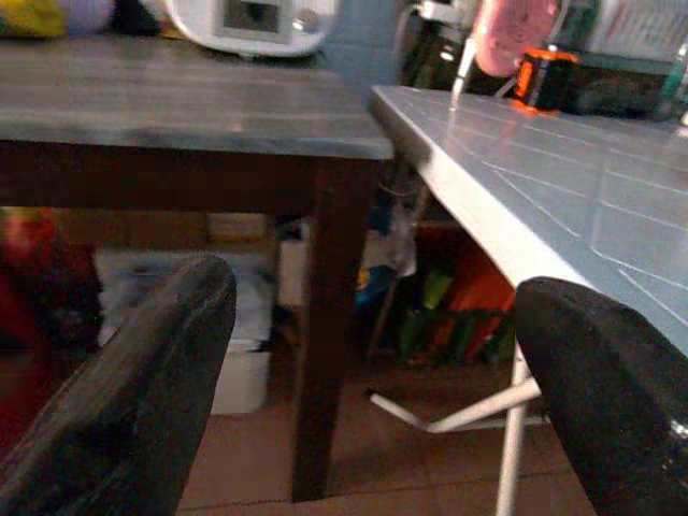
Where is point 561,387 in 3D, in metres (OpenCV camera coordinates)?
(0.041, 0.025, 0.083)

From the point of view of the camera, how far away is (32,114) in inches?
14.95

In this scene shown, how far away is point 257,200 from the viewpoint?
46.2 cm

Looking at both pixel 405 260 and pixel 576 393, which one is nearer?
pixel 576 393

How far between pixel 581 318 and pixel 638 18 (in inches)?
34.94

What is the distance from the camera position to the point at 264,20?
2.294 feet

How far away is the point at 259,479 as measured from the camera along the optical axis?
0.848 metres

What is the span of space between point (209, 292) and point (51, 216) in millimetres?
1016

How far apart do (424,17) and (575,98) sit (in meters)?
0.325

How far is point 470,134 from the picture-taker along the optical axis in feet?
1.687

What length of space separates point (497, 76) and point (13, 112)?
0.682 metres

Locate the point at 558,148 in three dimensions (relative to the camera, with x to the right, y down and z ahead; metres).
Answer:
(0.245, -0.127, 0.508)

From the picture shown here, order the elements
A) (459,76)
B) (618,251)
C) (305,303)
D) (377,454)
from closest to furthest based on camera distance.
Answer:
(618,251) < (305,303) < (459,76) < (377,454)

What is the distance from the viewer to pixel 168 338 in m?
0.068

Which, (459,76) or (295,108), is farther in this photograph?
(459,76)

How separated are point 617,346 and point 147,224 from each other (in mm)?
991

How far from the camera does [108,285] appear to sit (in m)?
0.904

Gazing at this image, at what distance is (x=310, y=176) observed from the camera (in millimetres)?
447

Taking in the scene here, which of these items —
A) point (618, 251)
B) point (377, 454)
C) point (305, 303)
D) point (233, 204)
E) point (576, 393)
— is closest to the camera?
point (576, 393)

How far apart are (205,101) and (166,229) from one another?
0.545 metres

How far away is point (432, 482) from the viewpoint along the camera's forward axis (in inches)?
34.86

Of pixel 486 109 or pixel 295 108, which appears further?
pixel 486 109

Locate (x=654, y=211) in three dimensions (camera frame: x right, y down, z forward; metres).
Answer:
(0.255, -0.039, 0.363)
